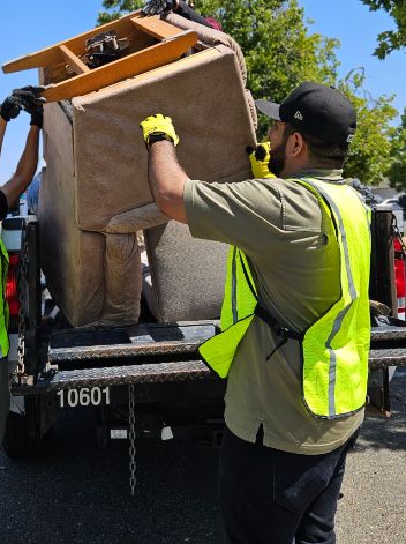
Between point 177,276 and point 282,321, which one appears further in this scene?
point 177,276

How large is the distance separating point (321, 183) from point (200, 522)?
2450 millimetres

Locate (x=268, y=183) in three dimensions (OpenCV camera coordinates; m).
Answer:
(0.19, -0.25, 1.99)

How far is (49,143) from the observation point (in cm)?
379

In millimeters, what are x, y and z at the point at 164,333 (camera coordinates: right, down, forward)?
(-192, 295, 3473)

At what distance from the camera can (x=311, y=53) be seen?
2322cm

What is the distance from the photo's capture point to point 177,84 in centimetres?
299

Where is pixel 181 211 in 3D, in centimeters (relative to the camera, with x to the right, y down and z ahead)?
(-6, -17, 199)

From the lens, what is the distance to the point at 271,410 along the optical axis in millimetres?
2072

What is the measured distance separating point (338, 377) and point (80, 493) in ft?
8.36

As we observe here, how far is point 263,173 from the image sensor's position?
10.9 ft

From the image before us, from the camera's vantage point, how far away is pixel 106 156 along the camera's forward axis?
3038 millimetres

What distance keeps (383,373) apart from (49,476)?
7.19ft

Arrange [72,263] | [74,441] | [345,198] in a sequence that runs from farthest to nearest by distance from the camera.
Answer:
[74,441]
[72,263]
[345,198]

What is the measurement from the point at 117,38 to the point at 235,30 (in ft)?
63.9

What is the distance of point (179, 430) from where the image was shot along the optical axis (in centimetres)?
338

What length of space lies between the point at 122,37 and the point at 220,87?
0.88 meters

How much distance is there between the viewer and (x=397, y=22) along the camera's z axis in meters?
8.91

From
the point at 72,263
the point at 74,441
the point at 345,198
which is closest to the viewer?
the point at 345,198

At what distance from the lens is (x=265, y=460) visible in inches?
82.2

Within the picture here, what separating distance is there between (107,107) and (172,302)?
1.14 meters

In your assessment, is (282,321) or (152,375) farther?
(152,375)

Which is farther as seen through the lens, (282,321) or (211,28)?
(211,28)
